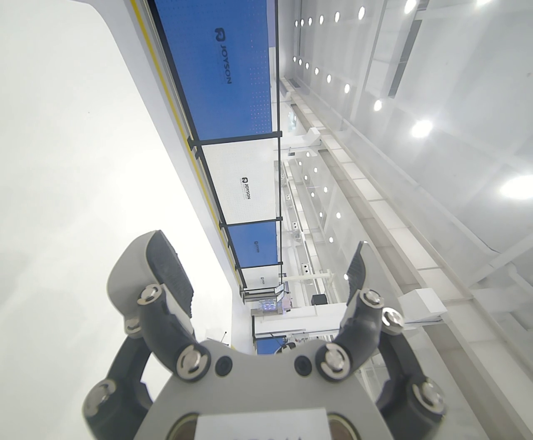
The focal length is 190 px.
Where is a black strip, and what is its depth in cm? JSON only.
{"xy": [272, 135], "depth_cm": 219.1}
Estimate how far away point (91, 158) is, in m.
0.236
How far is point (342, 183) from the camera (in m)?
5.614
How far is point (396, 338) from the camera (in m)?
0.078
